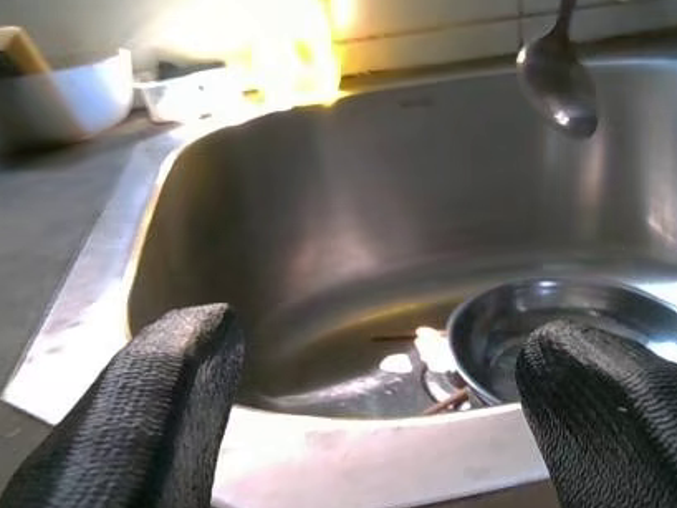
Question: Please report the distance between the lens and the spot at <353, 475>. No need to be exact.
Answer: around 0.14 m

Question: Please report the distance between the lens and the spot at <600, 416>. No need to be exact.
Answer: around 0.08 m

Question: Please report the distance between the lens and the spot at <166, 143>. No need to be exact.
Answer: around 0.47 m

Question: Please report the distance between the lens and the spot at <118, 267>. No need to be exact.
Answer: around 0.27 m

